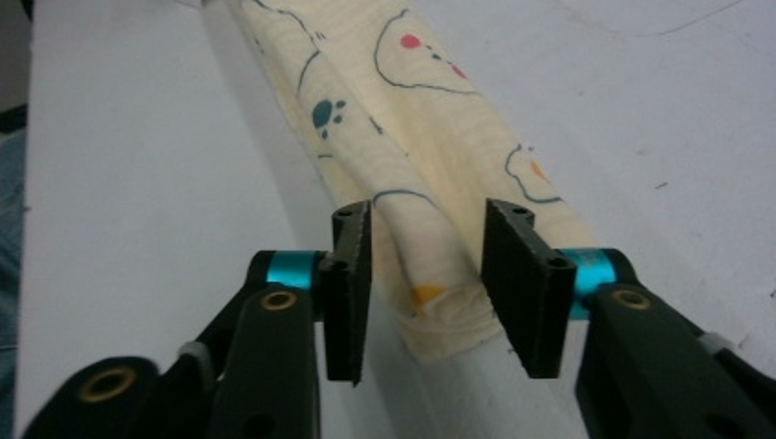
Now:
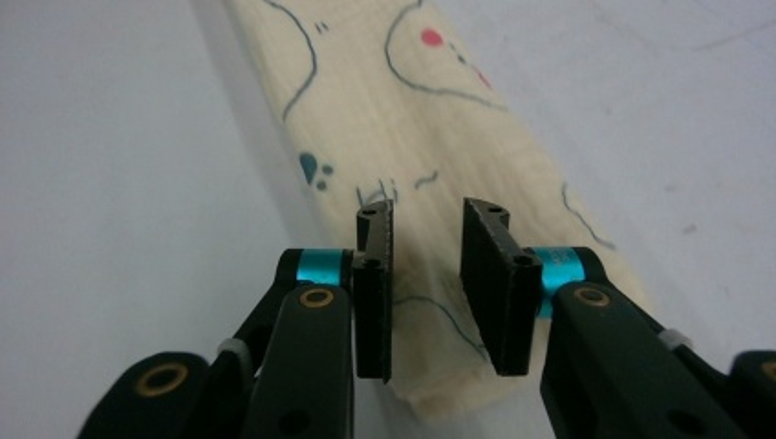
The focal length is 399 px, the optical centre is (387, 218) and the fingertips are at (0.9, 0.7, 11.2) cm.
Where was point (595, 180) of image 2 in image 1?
[572, 150]
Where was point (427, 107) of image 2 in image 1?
[402, 99]
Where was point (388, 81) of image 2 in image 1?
[375, 81]
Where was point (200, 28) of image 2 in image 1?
[220, 62]
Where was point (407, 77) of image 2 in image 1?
[389, 77]
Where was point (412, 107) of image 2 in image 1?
[392, 101]
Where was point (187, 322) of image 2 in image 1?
[205, 307]
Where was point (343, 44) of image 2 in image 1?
[339, 53]
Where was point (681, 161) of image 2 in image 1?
[651, 129]
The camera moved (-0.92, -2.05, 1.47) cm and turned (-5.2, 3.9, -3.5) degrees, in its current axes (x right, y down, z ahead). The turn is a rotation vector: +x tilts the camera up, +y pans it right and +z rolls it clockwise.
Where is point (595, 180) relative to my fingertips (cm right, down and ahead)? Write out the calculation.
In image 1: (572, 150)
Lens distortion: small
Corrected for the turn = (572, 150) rotated by (5.2, -3.9, 3.5) degrees = (548, 125)
Shift in y = 125 - 180 = -55 px
Pixels from centre = 125 - 218 = -93 px
Depth = (focal length × move down - pixels from centre × move ahead) / shift = (399 × (-2.05) - (-93) × 1.47) / (-55) = (-817.95 - (-136.71)) / (-55) = -681.24 / (-55) = 12.4 cm
Right of the camera = (x - centre x) × depth / focal length = (595 - 387) × 12.4 / 399 = 6.5 cm
Down from the camera = (y - centre y) × depth / focal length = (180 - 218) × 12.4 / 399 = -1.2 cm
Offset = (right, down, depth) - fingertips = (6.5, -1.2, 12.4) - (0.9, 0.7, 11.2) = (5.6, -1.9, 1.2) cm
Between the fingers? no
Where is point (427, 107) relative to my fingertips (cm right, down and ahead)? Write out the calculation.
In image 1: (402, 99)
Lens distortion: small
Corrected for the turn = (402, 99) rotated by (5.2, -3.9, 3.5) degrees = (383, 59)
Shift in y = 59 - 107 = -48 px
Pixels from centre = 59 - 218 = -159 px
Depth = (focal length × move down - pixels from centre × move ahead) / shift = (399 × (-2.05) - (-159) × 1.47) / (-48) = (-817.95 - (-233.73)) / (-48) = -584.22 / (-48) = 12.2 cm
Right of the camera = (x - centre x) × depth / focal length = (427 - 387) × 12.2 / 399 = 1.2 cm
Down from the camera = (y - centre y) × depth / focal length = (107 - 218) × 12.2 / 399 = -3.4 cm
Offset = (right, down, depth) - fingertips = (1.2, -3.4, 12.2) - (0.9, 0.7, 11.2) = (0.3, -4.1, 1.0) cm
Between the fingers? no
